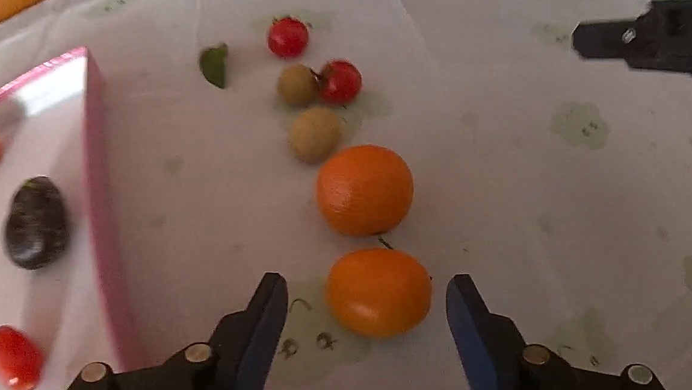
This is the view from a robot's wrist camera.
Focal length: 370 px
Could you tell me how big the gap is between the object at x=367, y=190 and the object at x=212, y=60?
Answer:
Approx. 108 mm
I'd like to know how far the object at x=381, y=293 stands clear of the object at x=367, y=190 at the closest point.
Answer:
Approx. 11 mm
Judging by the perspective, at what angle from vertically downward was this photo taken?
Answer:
Approx. 31 deg
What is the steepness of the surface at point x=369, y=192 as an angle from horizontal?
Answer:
Approx. 31 deg
